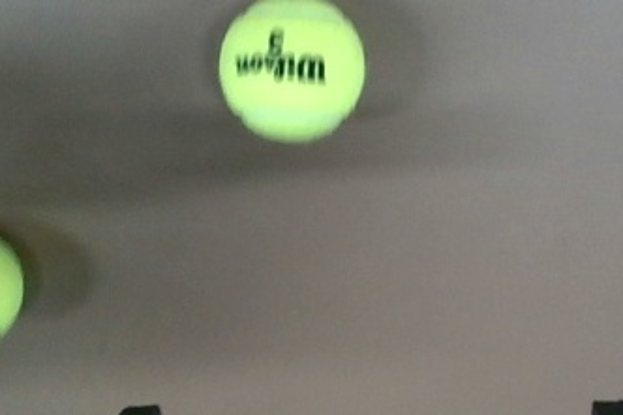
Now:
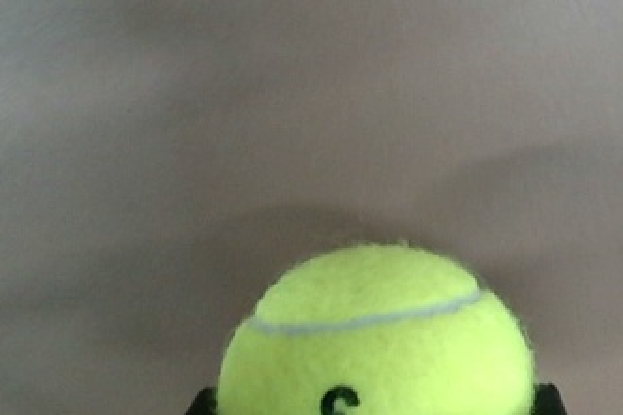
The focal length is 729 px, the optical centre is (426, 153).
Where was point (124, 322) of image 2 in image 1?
[150, 46]
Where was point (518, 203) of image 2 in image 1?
[372, 17]
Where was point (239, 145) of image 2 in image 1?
out of view
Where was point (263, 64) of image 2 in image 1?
out of view
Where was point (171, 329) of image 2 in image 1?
[175, 55]
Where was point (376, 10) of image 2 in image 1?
out of view
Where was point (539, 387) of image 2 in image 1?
on the gripper
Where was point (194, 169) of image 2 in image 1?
out of view
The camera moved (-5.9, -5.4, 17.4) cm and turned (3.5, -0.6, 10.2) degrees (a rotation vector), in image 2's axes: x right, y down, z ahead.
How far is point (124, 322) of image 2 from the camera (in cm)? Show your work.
In image 1: (150, 46)
Lens distortion: small
Corrected for the turn = (150, 46) rotated by (-3.5, 0.6, -10.2) degrees = (150, 141)
Parallax in y = 141 − 322 = -181 px
Pixels from centre = 141 − 153 = -12 px
Depth = (focal length × move down − pixels from centre × move ahead) / parallax = (729 × (-5.4) − (-12) × 17.4) / (-181) = (-3936.6 − (-208.8)) / (-181) = -3727.8 / (-181) = 20.6 cm
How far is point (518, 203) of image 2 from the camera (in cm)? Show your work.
In image 1: (372, 17)
Lens distortion: small
Corrected for the turn = (372, 17) rotated by (-3.5, 0.6, -10.2) degrees = (361, 73)
Parallax in x = 361 − 518 = -157 px
Pixels from centre = 361 − 426 = -65 px
Depth = (focal length × move right − pixels from centre × move ahead) / parallax = (729 × (-5.9) − (-65) × 17.4) / (-157) = (-4301.1 − (-1131)) / (-157) = -3170.1 / (-157) = 20.2 cm
